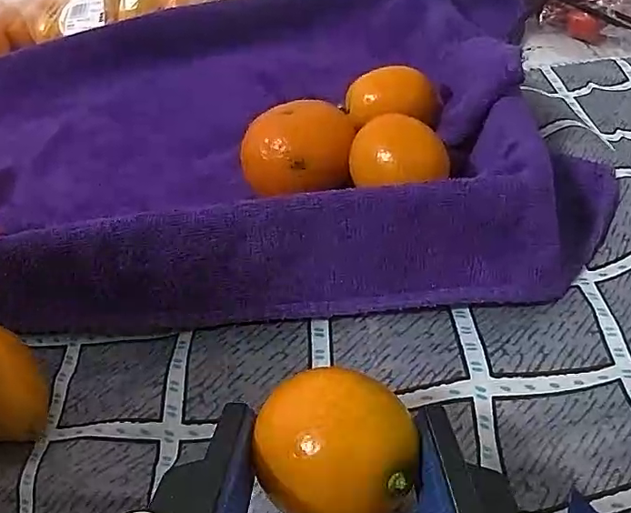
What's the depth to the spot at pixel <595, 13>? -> Its depth is about 285 mm.
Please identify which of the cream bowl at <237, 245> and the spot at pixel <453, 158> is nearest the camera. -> I can't find the cream bowl in this picture.
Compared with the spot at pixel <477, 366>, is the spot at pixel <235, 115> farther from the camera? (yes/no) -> Yes
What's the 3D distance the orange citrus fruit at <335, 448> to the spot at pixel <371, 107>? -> About 145 mm apart.
